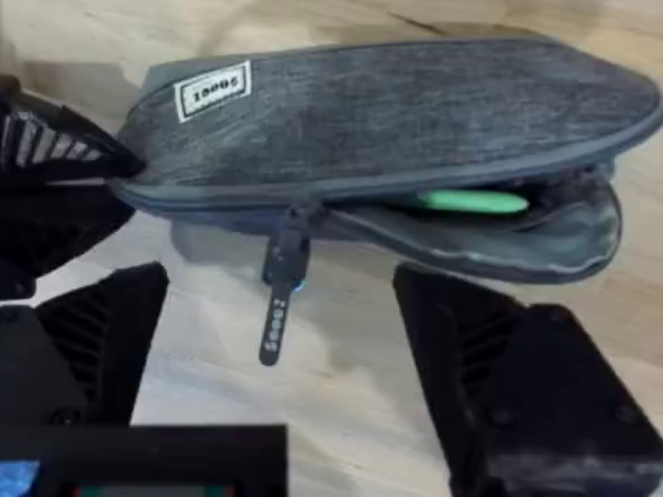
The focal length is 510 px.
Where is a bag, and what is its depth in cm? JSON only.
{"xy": [289, 142], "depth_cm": 19.3}
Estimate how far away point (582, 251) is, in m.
0.206
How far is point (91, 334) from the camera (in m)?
0.142
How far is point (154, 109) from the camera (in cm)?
23.4
